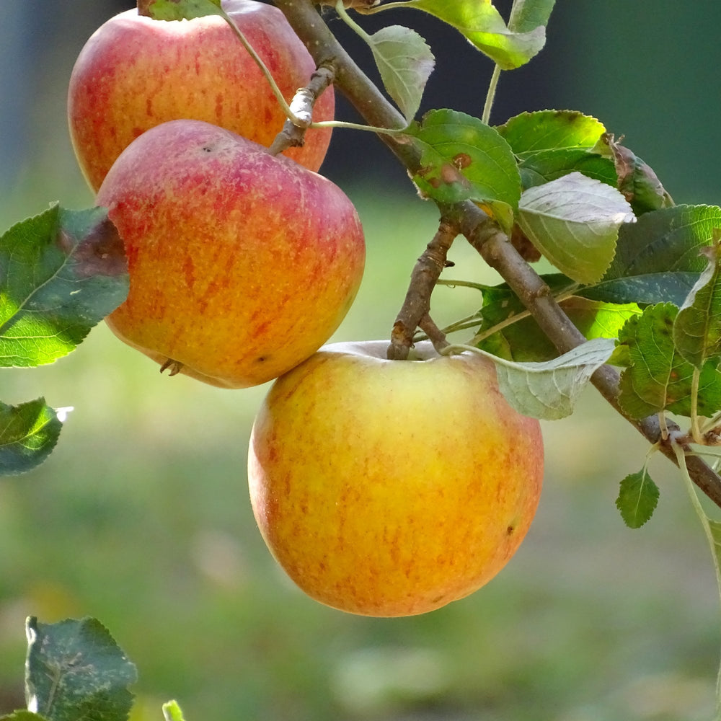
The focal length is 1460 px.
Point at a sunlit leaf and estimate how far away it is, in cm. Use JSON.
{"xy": [551, 380], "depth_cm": 33.1}
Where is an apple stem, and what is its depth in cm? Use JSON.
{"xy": [422, 295], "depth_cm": 39.0}
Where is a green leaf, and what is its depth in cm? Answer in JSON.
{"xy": [528, 330], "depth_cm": 39.8}
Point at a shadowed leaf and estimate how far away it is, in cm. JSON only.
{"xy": [575, 224], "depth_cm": 36.4}
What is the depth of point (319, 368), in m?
0.39
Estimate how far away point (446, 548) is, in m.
0.38
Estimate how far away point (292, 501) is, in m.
0.38
